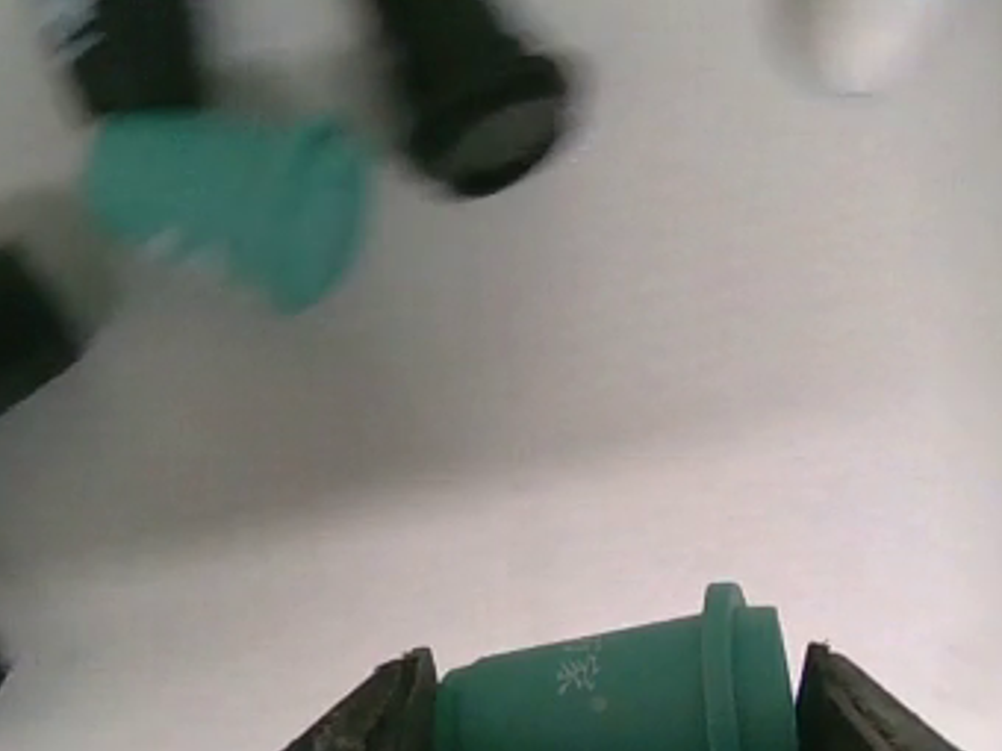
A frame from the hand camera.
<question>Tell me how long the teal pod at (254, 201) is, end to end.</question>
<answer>At full length, the teal pod at (254, 201) measures close to 0.049 meters.</answer>
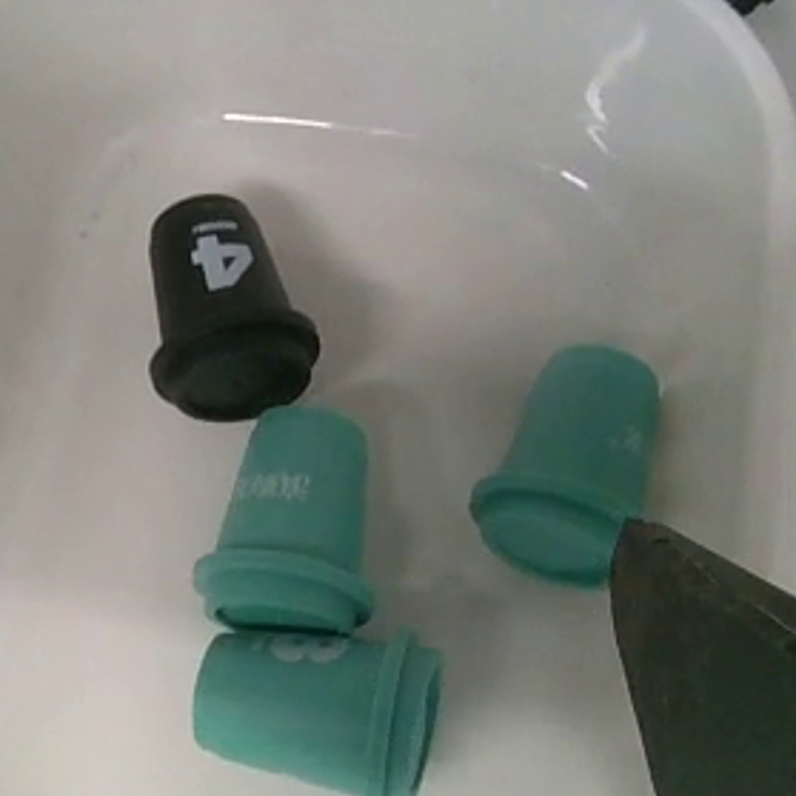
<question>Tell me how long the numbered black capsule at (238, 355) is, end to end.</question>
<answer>At full length, the numbered black capsule at (238, 355) measures close to 0.050 meters.</answer>
